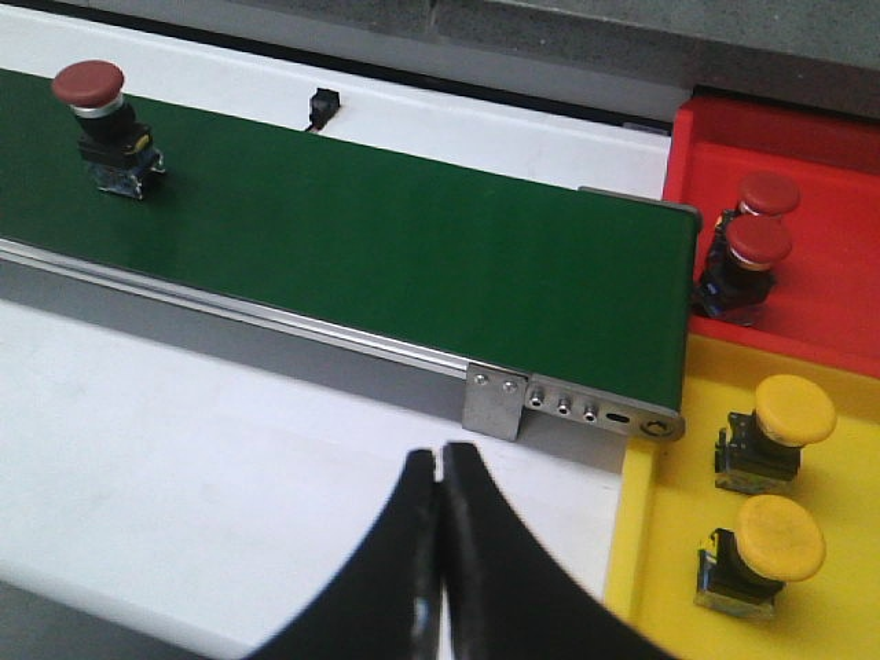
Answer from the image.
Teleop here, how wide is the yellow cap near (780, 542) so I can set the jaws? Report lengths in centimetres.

roughly 3.6 centimetres

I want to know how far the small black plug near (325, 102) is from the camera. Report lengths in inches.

23.7 inches from the camera.

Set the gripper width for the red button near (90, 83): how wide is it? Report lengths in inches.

1.5 inches wide.

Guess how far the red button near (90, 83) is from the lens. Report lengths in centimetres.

Maybe 38.4 centimetres.

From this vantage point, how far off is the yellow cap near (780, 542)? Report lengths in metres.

About 0.290 metres.

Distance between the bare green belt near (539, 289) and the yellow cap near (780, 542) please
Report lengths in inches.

I'd say 6.7 inches.

